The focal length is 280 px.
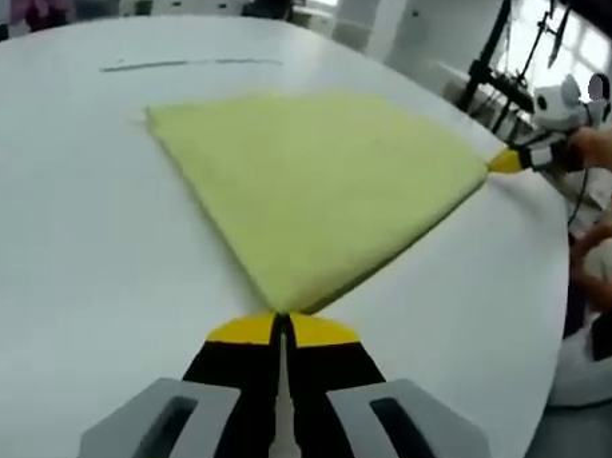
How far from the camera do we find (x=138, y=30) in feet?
1.478

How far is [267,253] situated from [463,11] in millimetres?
4970

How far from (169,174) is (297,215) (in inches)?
3.60

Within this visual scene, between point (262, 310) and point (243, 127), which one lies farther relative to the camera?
point (243, 127)

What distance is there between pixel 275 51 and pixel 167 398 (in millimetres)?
596

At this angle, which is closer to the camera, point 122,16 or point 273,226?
point 273,226

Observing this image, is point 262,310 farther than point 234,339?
Yes

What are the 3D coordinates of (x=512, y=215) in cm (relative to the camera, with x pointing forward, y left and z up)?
(28.4, -25.8, 0.7)

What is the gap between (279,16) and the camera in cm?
181.9

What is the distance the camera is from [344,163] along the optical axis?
0.760ft

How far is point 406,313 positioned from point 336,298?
4.5cm

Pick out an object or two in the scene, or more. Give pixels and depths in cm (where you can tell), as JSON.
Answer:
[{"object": "yellow garment", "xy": [316, 186], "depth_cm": 19.9}, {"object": "white table", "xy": [2, 226]}]

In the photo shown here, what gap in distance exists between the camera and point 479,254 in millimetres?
211

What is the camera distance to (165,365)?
99 millimetres

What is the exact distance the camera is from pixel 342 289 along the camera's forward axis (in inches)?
5.86

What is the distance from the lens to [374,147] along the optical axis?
269mm

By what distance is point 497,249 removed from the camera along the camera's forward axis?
0.226 m

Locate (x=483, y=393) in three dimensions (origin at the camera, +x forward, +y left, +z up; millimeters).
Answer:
(124, -108, -102)
